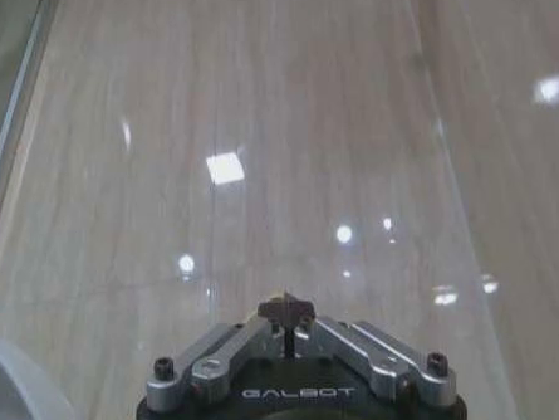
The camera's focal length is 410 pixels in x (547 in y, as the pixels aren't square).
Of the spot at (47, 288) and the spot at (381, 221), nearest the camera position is the spot at (381, 221).
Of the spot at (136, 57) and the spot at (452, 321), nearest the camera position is the spot at (452, 321).
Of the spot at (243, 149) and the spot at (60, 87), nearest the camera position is the spot at (243, 149).
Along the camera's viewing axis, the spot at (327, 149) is 85.4 centimetres out.
